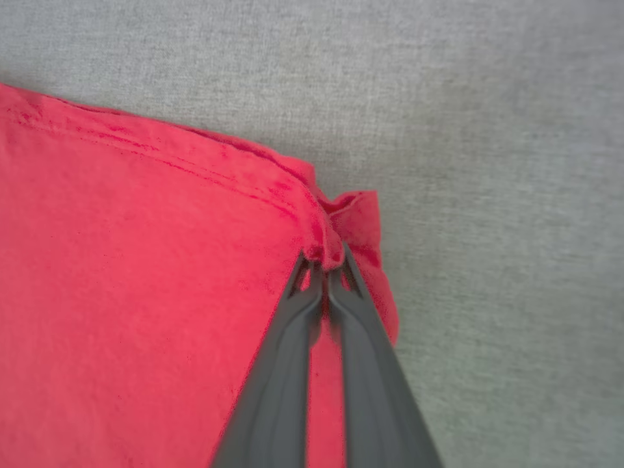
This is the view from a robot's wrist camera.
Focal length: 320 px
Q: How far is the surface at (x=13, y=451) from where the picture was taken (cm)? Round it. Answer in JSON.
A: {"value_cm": 19}
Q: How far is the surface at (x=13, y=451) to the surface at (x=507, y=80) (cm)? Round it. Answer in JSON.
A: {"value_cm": 32}
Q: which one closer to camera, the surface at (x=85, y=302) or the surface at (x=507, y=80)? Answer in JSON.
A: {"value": "surface at (x=507, y=80)"}
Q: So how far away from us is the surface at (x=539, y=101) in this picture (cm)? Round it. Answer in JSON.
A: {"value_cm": 11}
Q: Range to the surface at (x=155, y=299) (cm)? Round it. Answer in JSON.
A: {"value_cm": 15}
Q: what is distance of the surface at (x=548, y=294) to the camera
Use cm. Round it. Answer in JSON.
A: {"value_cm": 11}
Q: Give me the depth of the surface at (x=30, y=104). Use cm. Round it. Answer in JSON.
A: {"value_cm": 17}
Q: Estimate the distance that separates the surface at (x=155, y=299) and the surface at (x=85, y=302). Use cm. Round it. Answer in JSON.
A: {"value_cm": 4}
